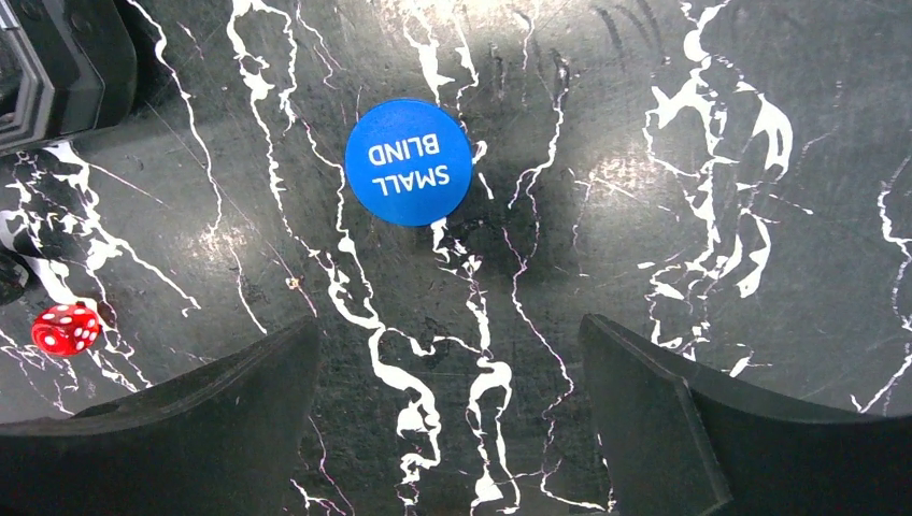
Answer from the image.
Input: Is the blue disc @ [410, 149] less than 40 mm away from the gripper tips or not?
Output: no
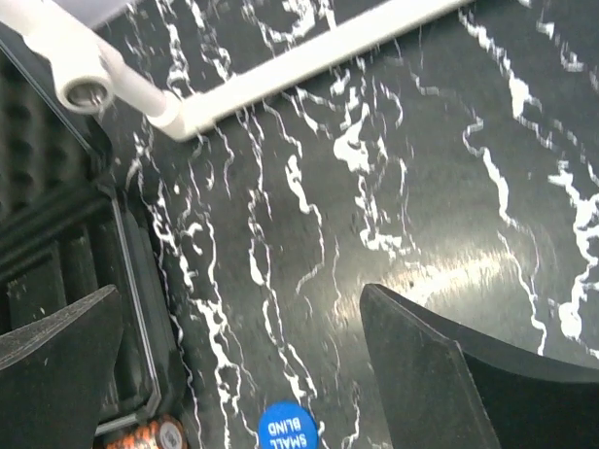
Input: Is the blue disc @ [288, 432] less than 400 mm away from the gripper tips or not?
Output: yes
